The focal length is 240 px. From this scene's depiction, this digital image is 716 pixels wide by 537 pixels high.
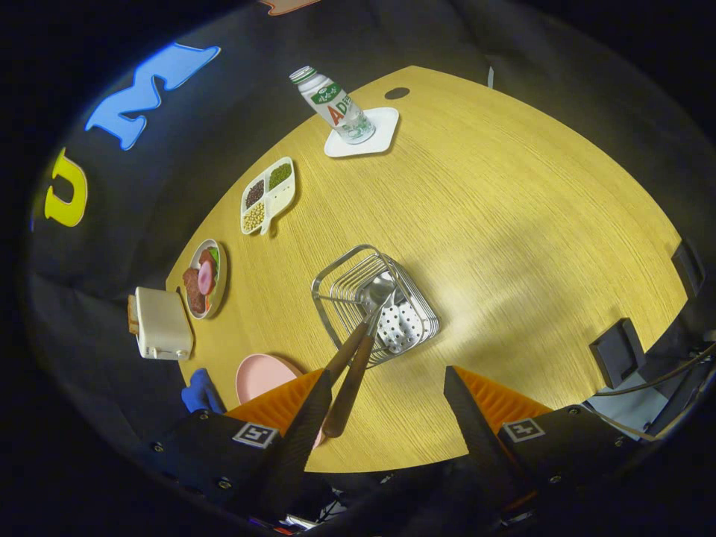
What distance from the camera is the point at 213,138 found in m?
0.411

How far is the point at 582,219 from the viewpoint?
0.172 meters

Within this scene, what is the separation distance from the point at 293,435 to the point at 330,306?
0.758 ft

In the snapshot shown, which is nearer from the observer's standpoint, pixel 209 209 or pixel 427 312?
pixel 427 312

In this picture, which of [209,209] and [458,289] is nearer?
[458,289]

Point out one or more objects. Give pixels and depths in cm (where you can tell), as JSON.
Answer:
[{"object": "wooden table", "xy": [501, 224], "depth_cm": 22.1}, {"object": "bottle", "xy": [331, 104], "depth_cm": 26.9}, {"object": "white coaster", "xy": [382, 134], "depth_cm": 33.6}, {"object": "pink plate", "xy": [261, 375], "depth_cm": 32.5}, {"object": "wire cutlery holder", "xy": [376, 306]}, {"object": "white box", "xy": [162, 324]}]

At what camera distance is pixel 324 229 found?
346 millimetres

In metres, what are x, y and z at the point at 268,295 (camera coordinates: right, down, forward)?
(-0.144, 0.048, 0.370)

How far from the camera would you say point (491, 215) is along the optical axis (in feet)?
0.752

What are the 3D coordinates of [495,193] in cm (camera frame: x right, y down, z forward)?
(15.1, -9.9, 23.1)

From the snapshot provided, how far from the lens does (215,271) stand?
0.447 m

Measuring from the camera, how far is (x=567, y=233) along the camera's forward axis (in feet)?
0.591

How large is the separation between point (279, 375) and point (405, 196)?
32.8cm

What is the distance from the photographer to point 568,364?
0.150 m

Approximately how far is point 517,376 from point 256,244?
45.9 centimetres

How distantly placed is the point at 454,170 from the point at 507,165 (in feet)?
0.225

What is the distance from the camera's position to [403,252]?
0.271 metres

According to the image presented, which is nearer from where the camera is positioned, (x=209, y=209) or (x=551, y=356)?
(x=551, y=356)
